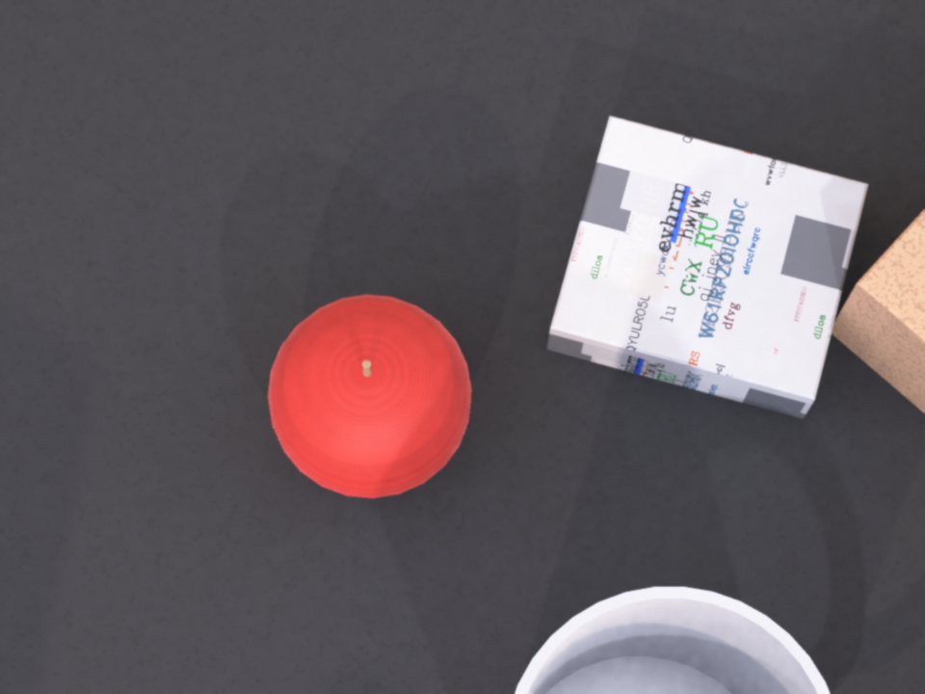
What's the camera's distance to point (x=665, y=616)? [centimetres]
67.5 centimeters.
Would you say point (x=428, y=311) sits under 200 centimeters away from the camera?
Yep.
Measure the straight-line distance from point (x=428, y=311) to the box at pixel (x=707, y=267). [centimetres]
9.0 centimeters.
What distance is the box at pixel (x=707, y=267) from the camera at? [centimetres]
76.0 centimeters.
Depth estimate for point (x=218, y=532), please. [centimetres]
76.4 centimeters.
